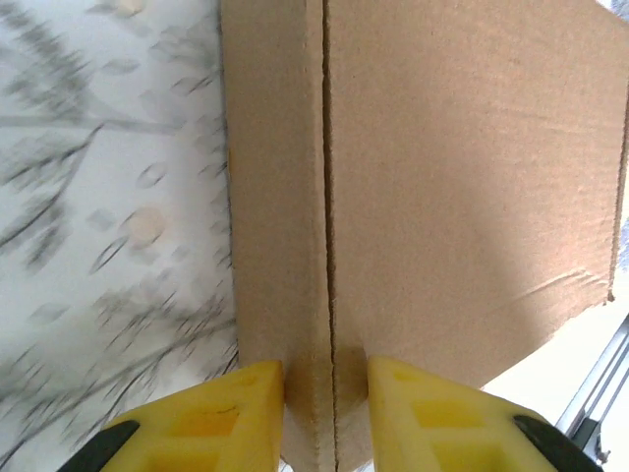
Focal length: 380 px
Q: Under 10 cm from my fingertips to the box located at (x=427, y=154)? (Y/N)
A: Y.
